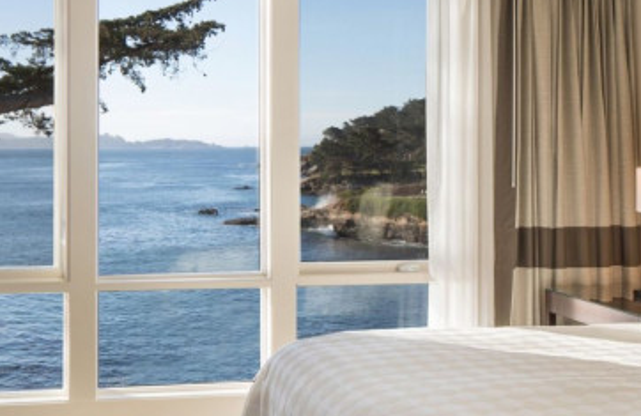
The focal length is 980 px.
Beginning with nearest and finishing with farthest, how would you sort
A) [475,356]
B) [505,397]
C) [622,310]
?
[505,397], [475,356], [622,310]

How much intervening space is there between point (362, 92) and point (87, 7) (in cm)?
135

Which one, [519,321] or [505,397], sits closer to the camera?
[505,397]

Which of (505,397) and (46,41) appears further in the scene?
(46,41)

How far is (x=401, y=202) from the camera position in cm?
480

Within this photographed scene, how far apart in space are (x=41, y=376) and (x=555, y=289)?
237cm

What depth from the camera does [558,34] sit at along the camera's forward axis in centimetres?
470

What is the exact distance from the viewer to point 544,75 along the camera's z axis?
15.3 feet

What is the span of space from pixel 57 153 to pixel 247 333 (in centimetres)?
126

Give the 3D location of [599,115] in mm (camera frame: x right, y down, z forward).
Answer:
(1278, -431, 4733)

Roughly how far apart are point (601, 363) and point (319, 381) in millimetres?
809

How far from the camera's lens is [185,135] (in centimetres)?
447

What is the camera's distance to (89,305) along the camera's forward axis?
4.27 m

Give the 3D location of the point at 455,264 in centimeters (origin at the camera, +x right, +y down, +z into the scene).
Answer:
(61, 26, 463)

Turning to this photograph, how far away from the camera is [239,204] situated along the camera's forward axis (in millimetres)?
4581

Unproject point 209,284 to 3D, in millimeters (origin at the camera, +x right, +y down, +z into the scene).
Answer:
(-510, 349, 4497)

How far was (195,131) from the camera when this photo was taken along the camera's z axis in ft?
14.7

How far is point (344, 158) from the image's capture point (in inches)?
185

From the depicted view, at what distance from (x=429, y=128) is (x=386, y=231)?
536mm

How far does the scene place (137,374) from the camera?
450 cm

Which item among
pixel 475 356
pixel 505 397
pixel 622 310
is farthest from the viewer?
pixel 622 310

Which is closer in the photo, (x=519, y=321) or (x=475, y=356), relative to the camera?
(x=475, y=356)

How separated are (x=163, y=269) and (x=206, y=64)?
0.97m
